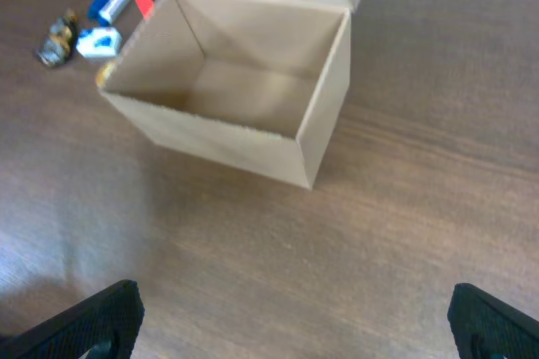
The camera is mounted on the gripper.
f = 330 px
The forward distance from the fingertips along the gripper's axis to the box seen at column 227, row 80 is 33.9 cm.
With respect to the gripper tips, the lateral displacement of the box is 8.8 cm left.
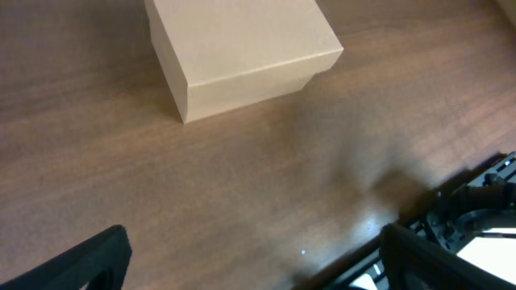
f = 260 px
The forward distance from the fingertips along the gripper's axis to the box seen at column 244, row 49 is 22.7 cm.
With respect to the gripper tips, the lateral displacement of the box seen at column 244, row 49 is 1.4 cm left.
